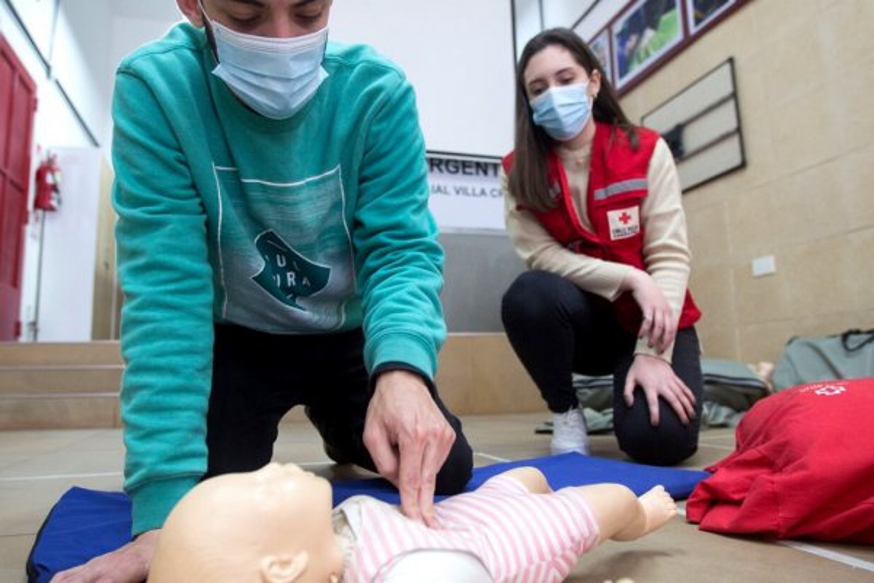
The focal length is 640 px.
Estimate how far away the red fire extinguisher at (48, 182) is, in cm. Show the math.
Edges: (47, 155), (46, 211)
Real size ≈ 38.9 cm
Apparent size = √((47 − 46)² + (211 − 155)²) = 56 px
Depth = focal length × real size ÷ apparent size = 640 × 38.9 ÷ 56 = 444.6 cm
